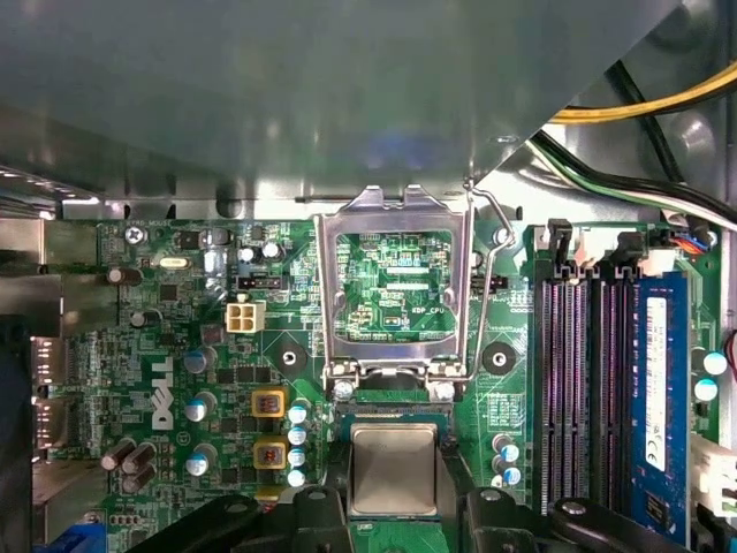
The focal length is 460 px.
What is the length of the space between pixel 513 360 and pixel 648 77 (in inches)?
4.73

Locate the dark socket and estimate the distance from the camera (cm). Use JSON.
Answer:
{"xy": [386, 408], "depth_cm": 16.1}

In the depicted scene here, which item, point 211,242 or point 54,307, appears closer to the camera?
point 54,307

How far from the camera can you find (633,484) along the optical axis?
153 millimetres

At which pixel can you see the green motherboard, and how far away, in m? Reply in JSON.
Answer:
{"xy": [209, 347], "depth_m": 0.163}

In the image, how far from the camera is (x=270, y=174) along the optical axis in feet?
0.429

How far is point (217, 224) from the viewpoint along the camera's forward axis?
0.164 metres

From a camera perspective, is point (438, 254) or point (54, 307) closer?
point (54, 307)

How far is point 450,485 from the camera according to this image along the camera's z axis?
4.96 inches

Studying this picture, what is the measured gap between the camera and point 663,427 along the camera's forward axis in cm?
13.9

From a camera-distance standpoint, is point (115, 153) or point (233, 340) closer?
point (115, 153)

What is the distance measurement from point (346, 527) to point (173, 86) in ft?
0.290

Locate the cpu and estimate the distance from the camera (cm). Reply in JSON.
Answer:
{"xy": [394, 467], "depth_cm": 15.6}

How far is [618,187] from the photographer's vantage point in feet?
0.523

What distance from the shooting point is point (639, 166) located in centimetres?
17.2

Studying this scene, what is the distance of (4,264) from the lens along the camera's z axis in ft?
0.437

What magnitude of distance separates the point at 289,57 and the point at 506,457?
0.143 metres

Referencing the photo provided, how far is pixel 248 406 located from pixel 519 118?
0.430ft

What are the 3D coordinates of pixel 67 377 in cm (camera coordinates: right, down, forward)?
(-10.9, 3.5, 16.3)

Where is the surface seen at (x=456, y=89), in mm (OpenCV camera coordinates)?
(14, -30, 71)

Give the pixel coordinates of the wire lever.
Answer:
(500, 213)
